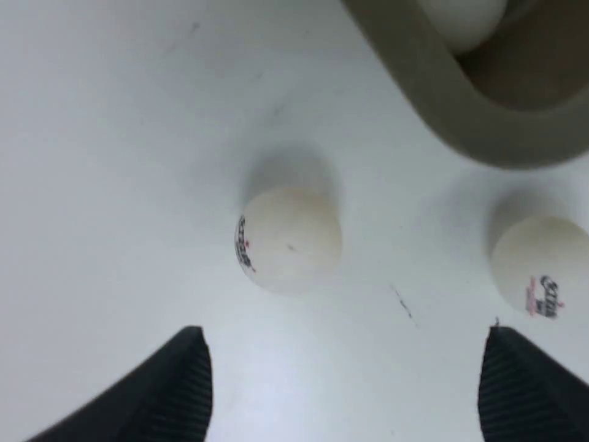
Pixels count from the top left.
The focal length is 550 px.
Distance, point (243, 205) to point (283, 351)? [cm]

Approx. 6.3 cm

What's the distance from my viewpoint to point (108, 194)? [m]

Approx. 0.224 m

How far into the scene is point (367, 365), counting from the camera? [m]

Approx. 0.233 m

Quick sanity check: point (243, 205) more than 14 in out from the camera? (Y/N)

N

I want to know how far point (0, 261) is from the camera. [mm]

Approx. 225 mm

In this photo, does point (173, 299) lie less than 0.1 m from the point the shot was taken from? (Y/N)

N

